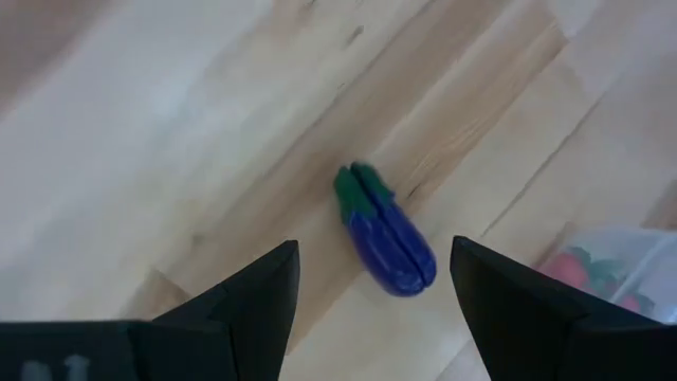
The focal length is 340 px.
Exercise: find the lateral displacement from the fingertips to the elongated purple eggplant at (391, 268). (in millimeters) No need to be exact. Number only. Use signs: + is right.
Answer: 14
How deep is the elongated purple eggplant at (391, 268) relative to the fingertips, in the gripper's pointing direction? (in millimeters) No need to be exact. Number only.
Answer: 50
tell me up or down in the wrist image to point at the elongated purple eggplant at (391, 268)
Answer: down
